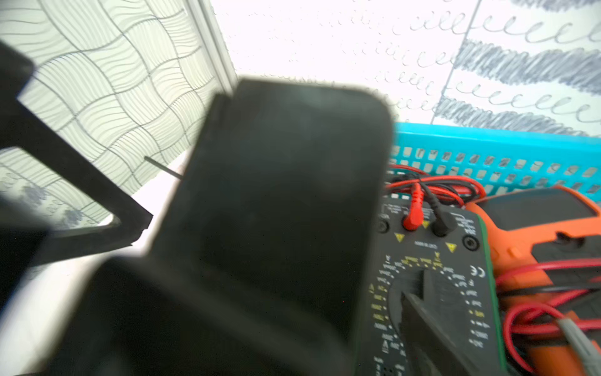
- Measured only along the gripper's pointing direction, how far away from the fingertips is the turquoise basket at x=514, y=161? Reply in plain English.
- Something like 10.3 centimeters.
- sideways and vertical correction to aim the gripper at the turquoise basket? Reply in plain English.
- I'd say 17.9 centimeters right and 2.6 centimeters up.
